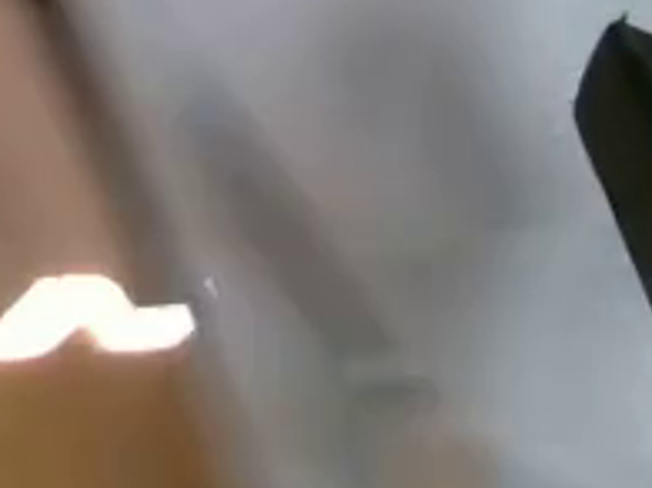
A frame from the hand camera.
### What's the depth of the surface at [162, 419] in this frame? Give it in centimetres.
Approximately 129.4 cm.

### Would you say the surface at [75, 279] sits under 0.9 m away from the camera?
No.

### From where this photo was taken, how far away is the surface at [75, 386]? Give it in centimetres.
Approximately 132.3 cm.

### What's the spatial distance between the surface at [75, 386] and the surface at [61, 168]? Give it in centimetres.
Approximately 31.7 cm.

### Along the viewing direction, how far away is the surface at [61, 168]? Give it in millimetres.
Approximately 1135 mm.

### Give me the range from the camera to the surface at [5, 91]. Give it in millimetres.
Approximately 1021 mm.

